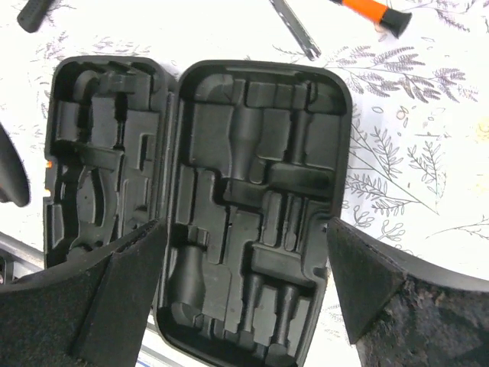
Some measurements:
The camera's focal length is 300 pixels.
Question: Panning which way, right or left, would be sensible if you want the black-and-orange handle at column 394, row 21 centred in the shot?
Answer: Right

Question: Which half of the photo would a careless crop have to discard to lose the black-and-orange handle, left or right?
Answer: Right

